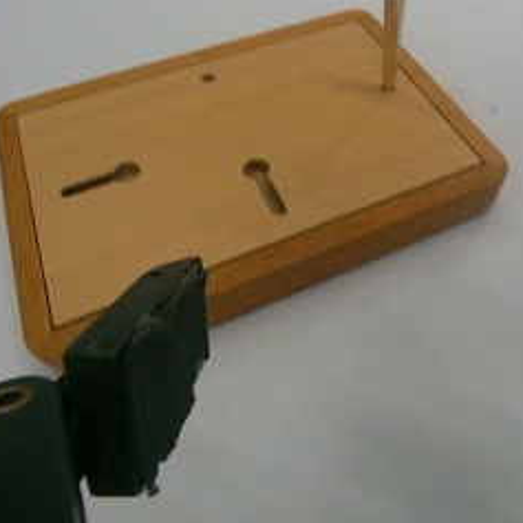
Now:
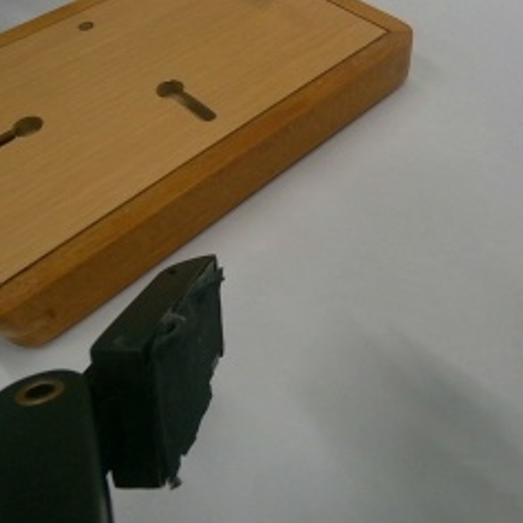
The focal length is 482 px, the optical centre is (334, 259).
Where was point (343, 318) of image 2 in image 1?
hidden
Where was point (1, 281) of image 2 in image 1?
moved
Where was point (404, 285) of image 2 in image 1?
hidden
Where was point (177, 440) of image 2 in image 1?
on the gripper
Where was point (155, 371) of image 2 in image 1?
on the gripper
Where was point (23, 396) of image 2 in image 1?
on the gripper
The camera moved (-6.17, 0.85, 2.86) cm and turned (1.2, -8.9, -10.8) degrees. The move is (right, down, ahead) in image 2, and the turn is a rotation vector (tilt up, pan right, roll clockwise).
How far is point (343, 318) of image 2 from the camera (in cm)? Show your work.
Same point in image 1: hidden, so can't triangulate
Depth by eye ≈ 14.2 cm
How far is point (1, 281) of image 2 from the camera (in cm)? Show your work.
Same point in image 1: it moved, so can't triangulate
Depth by eye ≈ 12.4 cm
